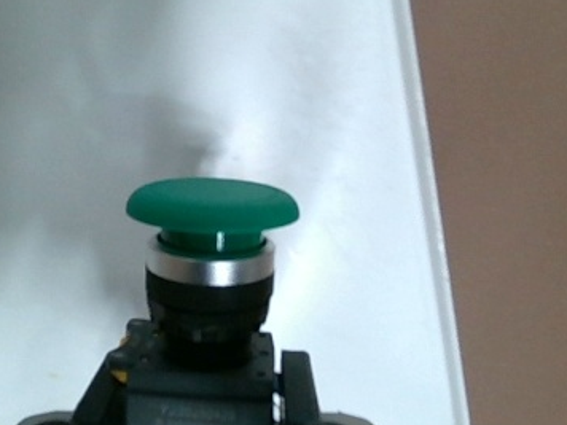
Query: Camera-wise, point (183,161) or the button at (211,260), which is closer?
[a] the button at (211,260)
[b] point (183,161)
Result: a
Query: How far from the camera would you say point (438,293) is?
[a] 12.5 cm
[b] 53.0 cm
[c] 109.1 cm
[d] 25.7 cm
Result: d
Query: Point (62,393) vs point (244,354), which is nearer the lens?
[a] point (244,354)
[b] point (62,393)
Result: a
